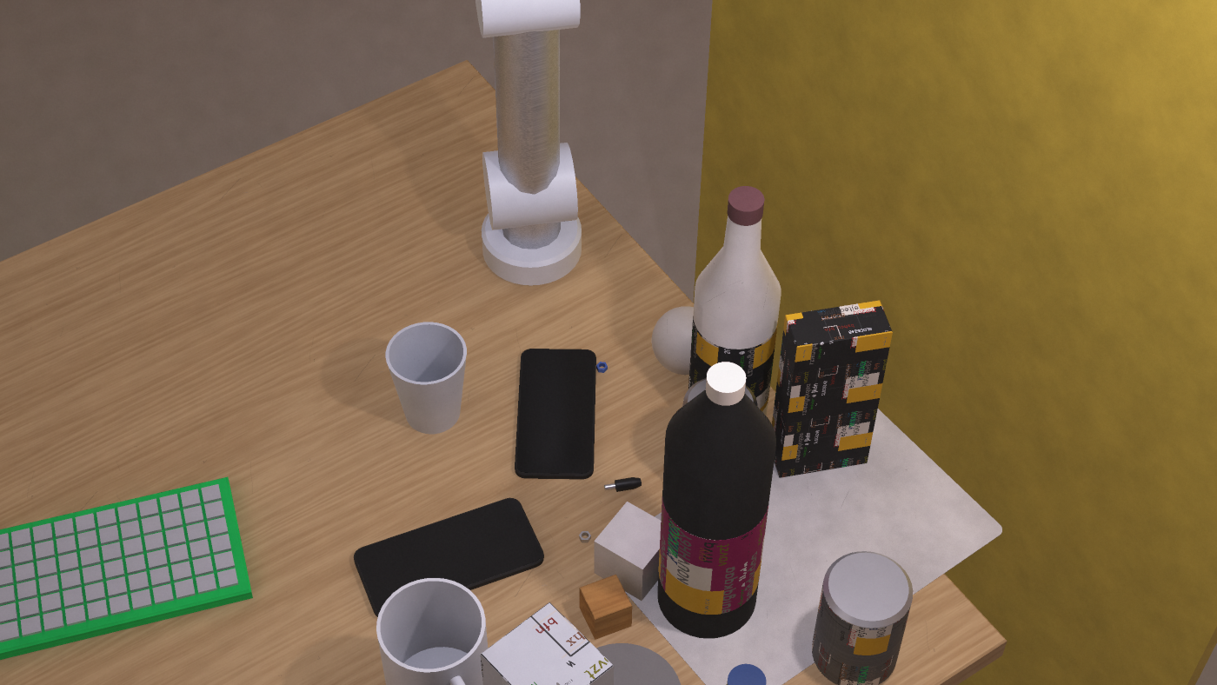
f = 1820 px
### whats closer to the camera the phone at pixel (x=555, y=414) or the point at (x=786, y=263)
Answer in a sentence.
The phone at pixel (x=555, y=414) is nearer the lens.

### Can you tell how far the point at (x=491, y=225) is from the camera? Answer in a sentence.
The depth is 1.82 m.

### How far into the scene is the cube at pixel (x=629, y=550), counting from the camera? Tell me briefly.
Estimated at 1.59 m.

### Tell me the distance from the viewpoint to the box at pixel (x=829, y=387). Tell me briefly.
Depth: 1.61 m.

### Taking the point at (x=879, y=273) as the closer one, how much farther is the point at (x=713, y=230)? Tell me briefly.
Roughly 0.34 m.

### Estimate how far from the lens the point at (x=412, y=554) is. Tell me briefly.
Approximately 1.64 m.

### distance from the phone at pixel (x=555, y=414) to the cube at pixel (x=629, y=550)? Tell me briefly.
Estimated: 0.20 m.

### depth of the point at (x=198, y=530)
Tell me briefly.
Approximately 1.64 m.

